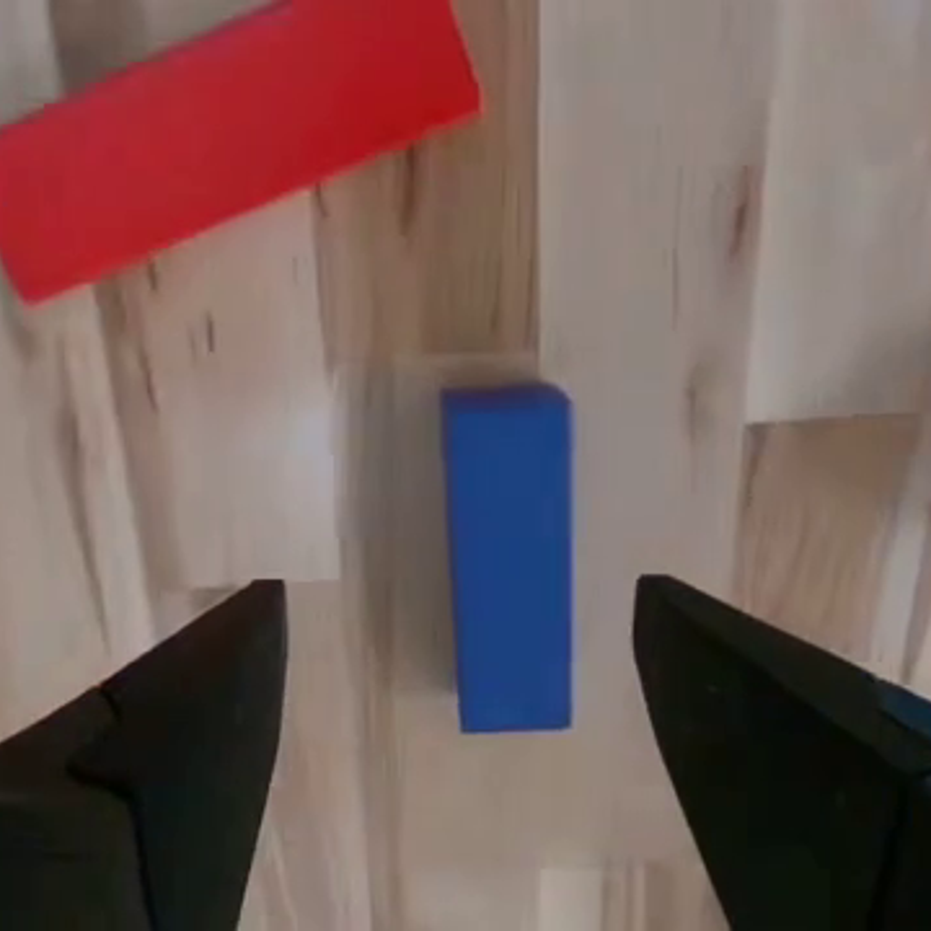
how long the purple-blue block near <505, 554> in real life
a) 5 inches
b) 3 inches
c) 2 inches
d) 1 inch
b) 3 inches
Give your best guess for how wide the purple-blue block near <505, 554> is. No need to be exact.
1 inch
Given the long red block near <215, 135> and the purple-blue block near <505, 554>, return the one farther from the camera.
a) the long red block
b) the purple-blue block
b) the purple-blue block
